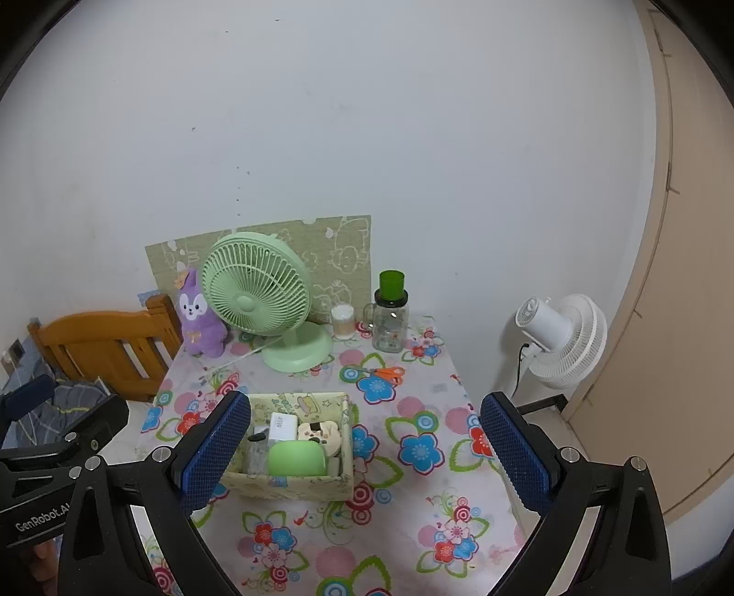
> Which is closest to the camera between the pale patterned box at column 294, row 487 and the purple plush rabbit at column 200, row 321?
the pale patterned box
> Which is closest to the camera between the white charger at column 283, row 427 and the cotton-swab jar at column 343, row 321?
the white charger
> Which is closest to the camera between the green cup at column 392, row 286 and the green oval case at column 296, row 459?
the green oval case
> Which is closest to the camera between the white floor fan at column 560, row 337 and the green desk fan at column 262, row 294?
the green desk fan
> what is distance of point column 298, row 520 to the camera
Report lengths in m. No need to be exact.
approx. 0.34 m
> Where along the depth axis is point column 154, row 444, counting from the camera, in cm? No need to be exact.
approx. 42 cm
